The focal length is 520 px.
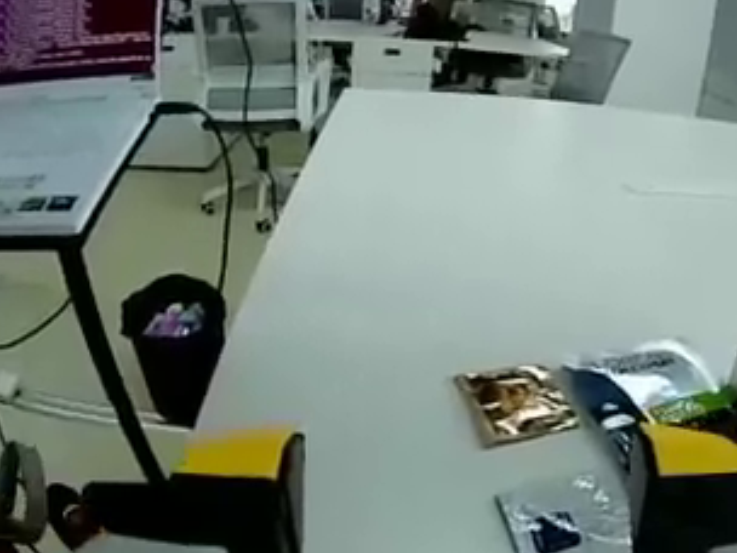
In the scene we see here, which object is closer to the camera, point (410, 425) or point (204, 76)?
point (410, 425)

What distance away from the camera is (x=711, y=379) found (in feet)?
0.987

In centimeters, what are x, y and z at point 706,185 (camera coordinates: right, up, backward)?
(51.5, 12.9, -65.4)

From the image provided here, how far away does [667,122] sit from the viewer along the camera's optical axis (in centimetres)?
103.4

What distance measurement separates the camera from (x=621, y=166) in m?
0.718

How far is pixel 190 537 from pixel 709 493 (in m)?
0.090

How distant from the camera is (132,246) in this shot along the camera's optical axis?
2043 mm

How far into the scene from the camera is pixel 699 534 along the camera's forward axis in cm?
6.3

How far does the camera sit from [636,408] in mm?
288

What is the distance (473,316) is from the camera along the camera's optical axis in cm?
39.0

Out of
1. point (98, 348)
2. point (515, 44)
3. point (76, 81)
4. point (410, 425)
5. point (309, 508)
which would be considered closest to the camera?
point (309, 508)

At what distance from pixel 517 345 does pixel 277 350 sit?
0.171 m

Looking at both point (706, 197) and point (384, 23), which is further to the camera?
point (384, 23)

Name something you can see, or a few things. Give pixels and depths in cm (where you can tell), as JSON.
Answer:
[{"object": "dark-and-silver pouch", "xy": [638, 384], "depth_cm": 30.5}, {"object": "gold foil sachet", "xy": [515, 401], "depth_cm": 30.9}, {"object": "white worktop", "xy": [488, 229], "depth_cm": 52.2}, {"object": "green packet", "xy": [733, 420], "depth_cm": 26.4}, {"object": "clear sachet", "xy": [566, 529]}, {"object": "laptop", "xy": [37, 18]}]

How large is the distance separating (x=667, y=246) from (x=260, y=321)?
0.421 m

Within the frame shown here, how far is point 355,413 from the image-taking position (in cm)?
30.7

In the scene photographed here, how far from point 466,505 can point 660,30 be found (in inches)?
125.94

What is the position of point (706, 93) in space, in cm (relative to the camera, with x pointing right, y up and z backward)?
(271.5, 144.3, -330.0)
